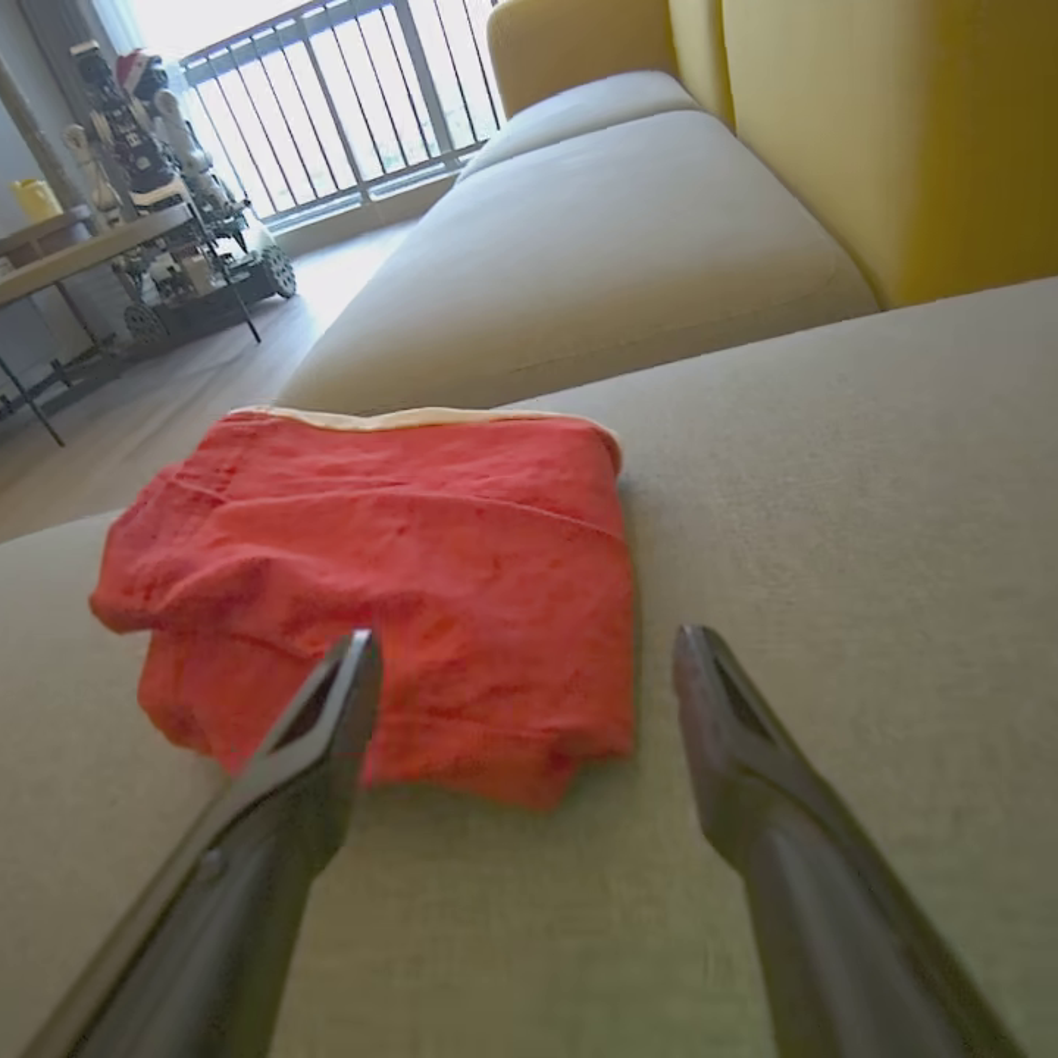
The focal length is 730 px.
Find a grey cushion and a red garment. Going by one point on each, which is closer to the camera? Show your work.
Grey cushion: at (620, 254), depth ≈ 67.3 cm
Red garment: at (431, 534), depth ≈ 21.3 cm
Depths: 21.3 < 67.3
Closer to the camera: red garment
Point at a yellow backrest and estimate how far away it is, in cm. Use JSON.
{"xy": [1019, 141], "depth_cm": 44.6}
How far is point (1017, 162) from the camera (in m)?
0.45
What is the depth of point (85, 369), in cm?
285.6
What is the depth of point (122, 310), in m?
3.05
